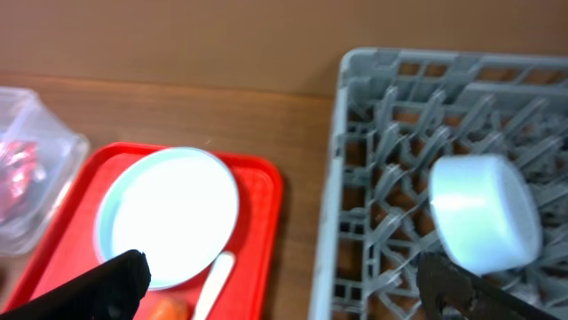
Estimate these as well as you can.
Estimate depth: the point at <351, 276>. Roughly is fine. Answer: Roughly 33 centimeters
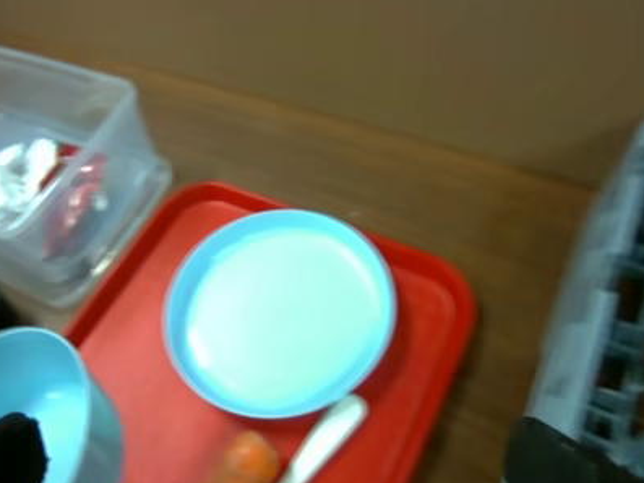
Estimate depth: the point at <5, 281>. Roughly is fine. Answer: Roughly 48 centimeters
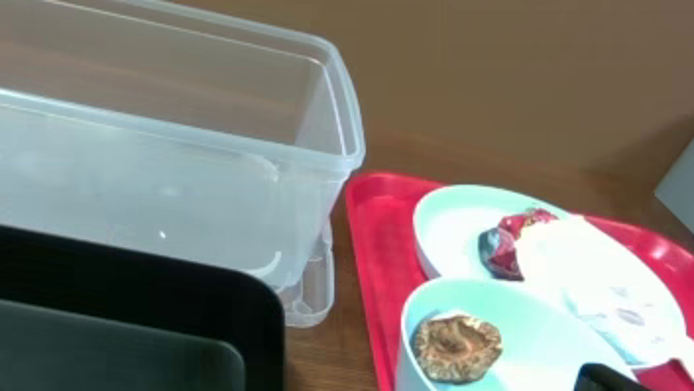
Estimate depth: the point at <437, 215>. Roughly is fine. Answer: Roughly 49 centimeters
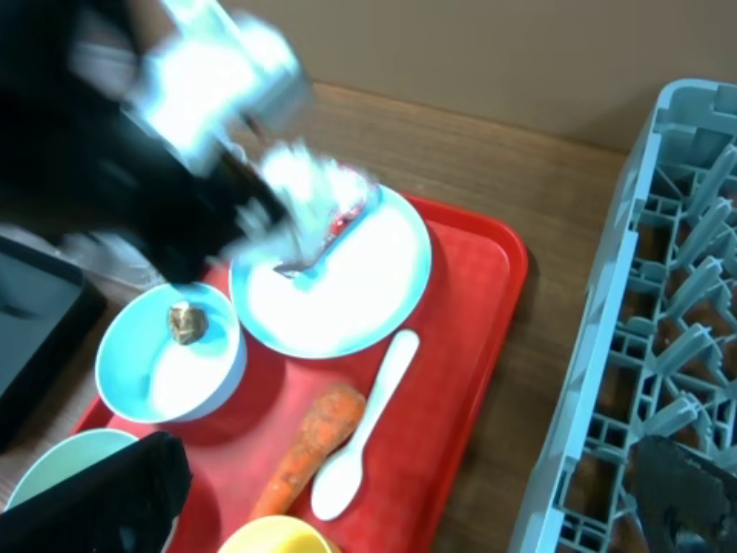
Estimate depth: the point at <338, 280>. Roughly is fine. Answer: Roughly 46 centimeters
